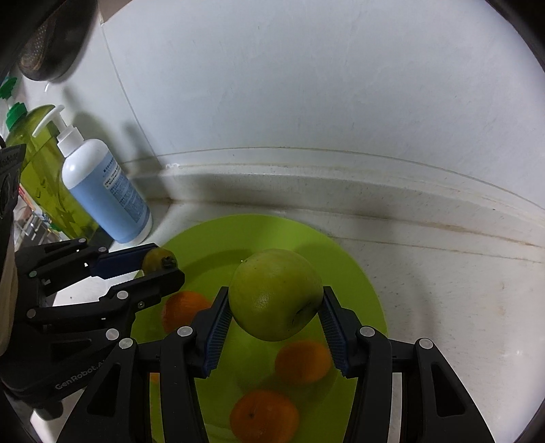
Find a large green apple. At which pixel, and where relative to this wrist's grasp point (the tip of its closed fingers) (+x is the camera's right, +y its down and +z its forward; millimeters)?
[274, 295], offset (-1, -11, -43)

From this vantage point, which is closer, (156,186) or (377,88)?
(377,88)

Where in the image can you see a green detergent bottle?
(41, 170)

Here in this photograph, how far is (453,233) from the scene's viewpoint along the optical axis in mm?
170

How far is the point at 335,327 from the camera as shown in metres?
0.081

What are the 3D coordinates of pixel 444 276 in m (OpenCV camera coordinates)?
(0.160, 0.040, 0.148)

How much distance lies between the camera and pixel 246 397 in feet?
0.319

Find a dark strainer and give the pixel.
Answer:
(48,37)

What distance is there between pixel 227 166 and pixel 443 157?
20.8cm

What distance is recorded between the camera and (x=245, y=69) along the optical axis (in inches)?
4.69

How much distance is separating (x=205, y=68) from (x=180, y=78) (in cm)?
2.7

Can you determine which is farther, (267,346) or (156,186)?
(156,186)

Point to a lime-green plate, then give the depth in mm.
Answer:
(354, 266), 149 mm

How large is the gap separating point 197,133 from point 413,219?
0.768 ft

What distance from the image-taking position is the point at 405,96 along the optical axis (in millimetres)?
106

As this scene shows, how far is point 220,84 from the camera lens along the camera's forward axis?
13.2 cm

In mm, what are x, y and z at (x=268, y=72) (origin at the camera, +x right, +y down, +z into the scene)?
(-5, -118, 120)

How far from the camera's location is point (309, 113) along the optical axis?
0.470 feet

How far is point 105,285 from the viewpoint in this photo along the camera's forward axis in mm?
188

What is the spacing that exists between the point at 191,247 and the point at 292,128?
0.449 feet

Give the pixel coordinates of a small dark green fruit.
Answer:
(158, 259)
